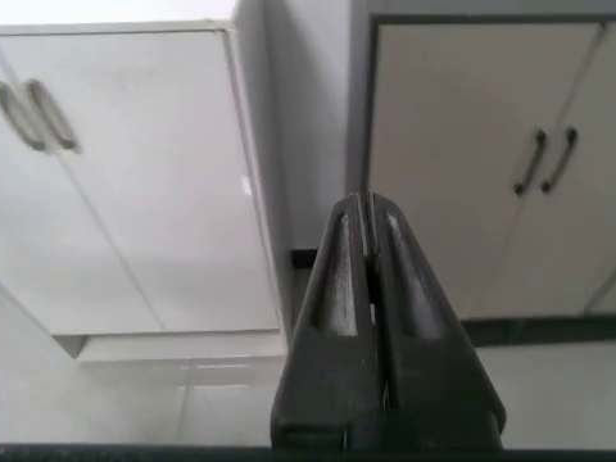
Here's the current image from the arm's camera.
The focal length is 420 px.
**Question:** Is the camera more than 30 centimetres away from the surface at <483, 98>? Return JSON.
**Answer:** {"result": true}

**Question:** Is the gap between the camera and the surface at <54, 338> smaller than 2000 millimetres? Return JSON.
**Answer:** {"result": true}

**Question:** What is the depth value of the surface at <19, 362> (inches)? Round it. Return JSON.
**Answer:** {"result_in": 43}

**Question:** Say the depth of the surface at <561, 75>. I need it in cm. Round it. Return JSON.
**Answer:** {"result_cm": 59}

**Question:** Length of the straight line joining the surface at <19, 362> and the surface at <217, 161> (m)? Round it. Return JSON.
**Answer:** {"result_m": 0.83}

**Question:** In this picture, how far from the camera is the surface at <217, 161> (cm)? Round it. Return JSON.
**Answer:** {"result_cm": 70}

